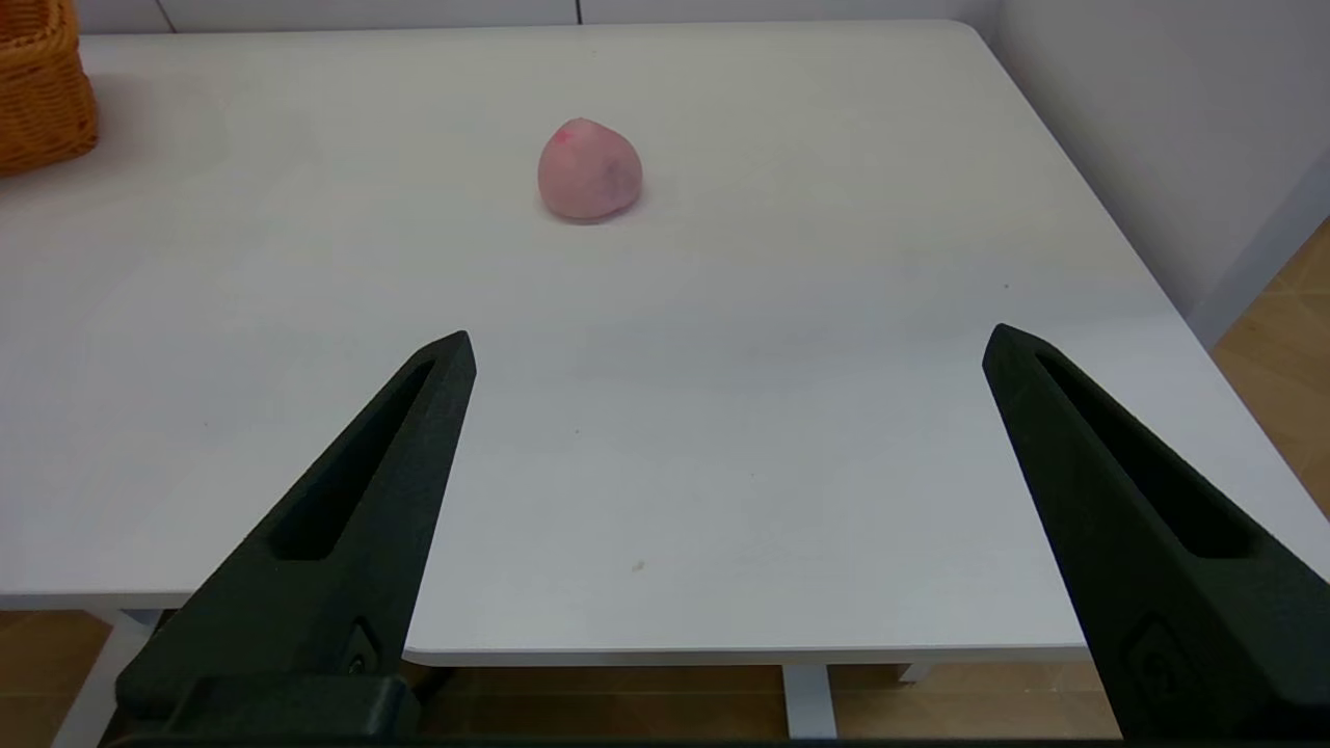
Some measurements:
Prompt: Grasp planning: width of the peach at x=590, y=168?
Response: around 2.6 inches

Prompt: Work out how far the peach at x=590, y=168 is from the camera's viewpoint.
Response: around 15.9 inches

